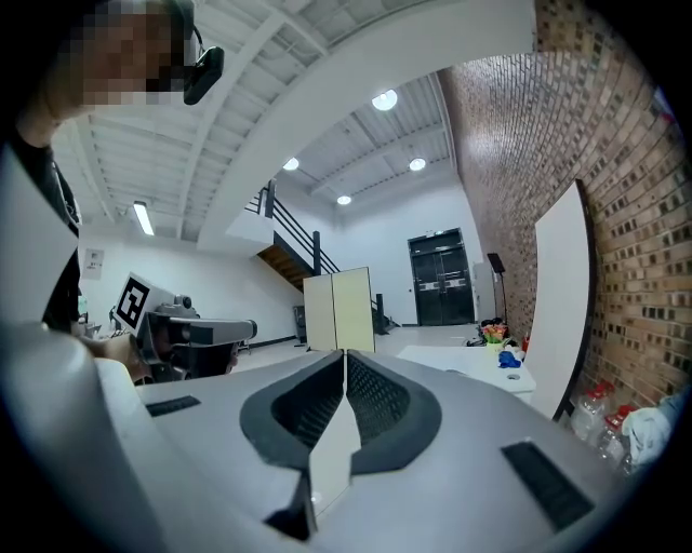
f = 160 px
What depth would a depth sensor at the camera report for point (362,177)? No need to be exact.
6.1 meters or so.
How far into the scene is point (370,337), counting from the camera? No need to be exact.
3.0 meters from the camera.
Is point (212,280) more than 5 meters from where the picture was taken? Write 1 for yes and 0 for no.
0
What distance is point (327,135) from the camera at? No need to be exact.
4.1 meters from the camera.
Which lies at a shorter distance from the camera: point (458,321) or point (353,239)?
That's point (458,321).
